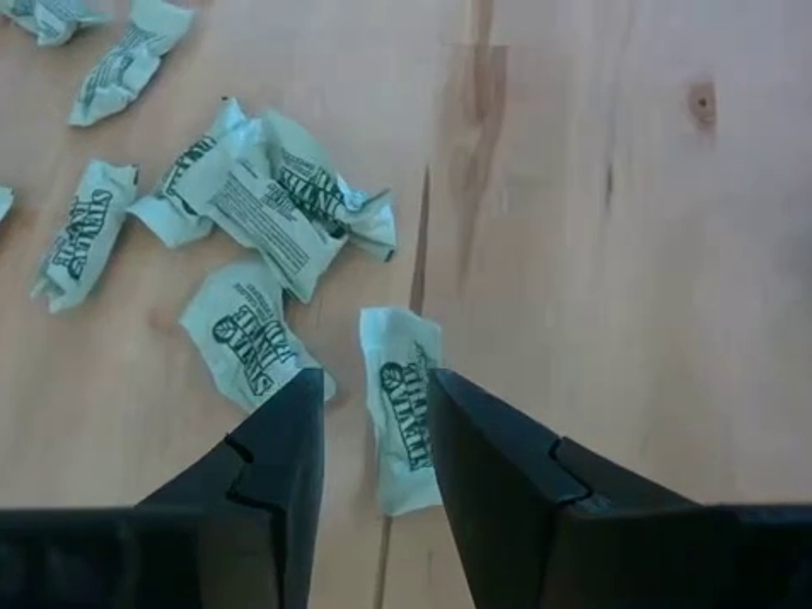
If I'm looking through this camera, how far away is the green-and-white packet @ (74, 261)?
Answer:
Approx. 17.2 centimetres
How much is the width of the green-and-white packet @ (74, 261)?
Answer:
Approx. 1.7 centimetres
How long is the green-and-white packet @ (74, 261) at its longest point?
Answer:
Approx. 5.2 centimetres
